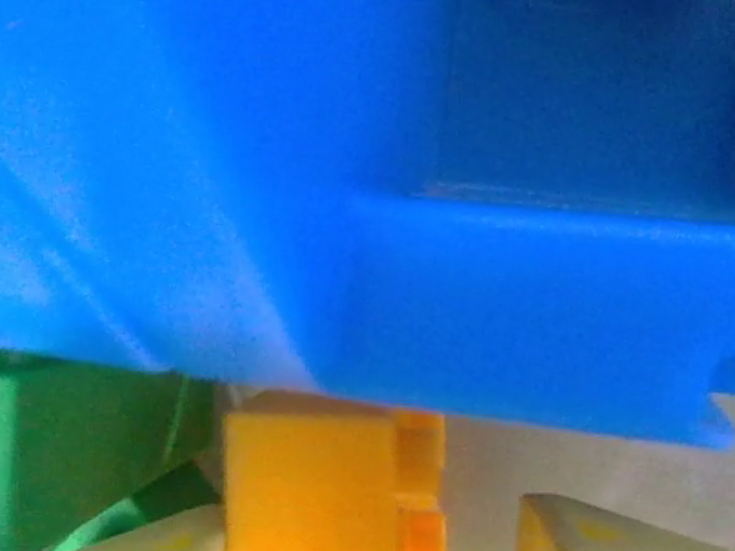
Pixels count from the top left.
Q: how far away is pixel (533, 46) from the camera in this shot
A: Approximately 3.9 in.
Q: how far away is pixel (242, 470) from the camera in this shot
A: Approximately 3.0 in.
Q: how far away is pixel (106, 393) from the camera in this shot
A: Approximately 3.3 in.
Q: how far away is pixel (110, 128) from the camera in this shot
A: Approximately 1.2 in.
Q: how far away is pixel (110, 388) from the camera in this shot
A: Approximately 3.3 in.
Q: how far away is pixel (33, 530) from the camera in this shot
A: Approximately 2.8 in.
